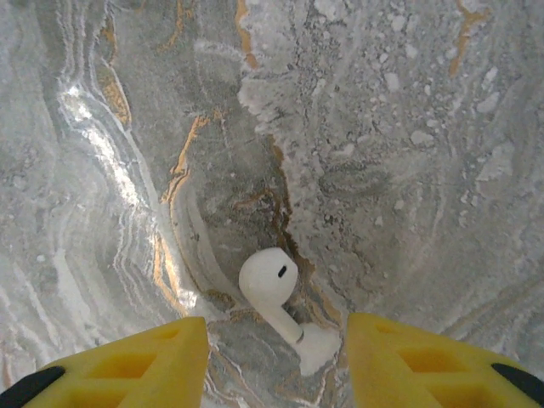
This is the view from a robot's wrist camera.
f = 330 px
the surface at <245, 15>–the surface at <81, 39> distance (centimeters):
4.0
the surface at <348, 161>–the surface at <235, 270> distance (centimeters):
4.6
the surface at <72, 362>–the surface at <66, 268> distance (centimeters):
4.5
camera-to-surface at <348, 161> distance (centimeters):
8.6
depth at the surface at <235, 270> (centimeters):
10.0
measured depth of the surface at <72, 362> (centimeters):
6.6
